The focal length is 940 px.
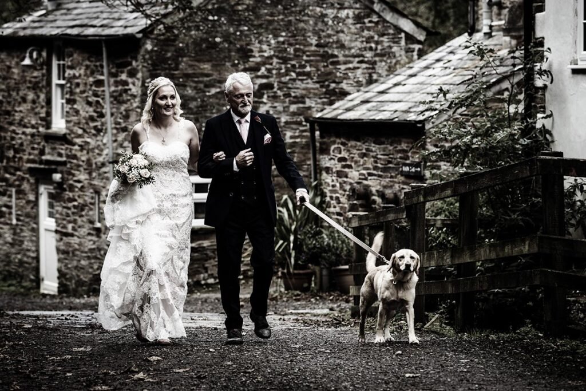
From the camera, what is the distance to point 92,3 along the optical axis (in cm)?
2062

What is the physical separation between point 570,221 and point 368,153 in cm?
740

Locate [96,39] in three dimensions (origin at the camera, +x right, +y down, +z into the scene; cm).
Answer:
(-400, -317, 1919)

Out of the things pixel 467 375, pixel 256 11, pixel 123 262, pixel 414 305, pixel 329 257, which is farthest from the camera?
pixel 256 11

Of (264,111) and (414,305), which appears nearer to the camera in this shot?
(414,305)

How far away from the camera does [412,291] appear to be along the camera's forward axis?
7.53 meters

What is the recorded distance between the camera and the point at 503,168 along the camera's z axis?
24.6 feet

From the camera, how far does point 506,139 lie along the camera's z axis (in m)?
9.82

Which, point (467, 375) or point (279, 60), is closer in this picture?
point (467, 375)

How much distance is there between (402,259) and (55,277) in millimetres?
15823

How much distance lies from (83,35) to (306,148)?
16.6 feet

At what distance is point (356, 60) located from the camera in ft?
64.1

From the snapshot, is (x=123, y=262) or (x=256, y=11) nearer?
(x=123, y=262)

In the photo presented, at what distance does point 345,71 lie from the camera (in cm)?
1955

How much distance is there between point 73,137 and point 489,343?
14.6 metres

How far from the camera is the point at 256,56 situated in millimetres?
19141

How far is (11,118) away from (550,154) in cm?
1777

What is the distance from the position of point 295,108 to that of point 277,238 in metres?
3.77

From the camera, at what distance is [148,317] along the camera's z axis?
25.5 feet

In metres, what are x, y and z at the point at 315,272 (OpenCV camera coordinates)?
(0.38, 1.33, 16.19)

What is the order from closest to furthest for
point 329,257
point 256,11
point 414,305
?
1. point 414,305
2. point 329,257
3. point 256,11

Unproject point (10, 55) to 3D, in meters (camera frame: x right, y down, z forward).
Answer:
(-6.71, -3.33, 22.33)

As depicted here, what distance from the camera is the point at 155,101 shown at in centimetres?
812
